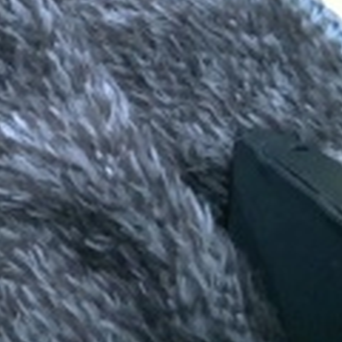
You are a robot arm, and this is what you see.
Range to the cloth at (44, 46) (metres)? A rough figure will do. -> 0.10
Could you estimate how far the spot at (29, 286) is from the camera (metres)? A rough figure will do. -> 0.09
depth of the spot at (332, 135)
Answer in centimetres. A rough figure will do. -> 11
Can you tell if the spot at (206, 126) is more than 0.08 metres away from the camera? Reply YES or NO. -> YES
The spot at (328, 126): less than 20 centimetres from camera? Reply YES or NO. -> YES
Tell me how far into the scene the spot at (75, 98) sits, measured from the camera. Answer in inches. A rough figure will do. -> 4
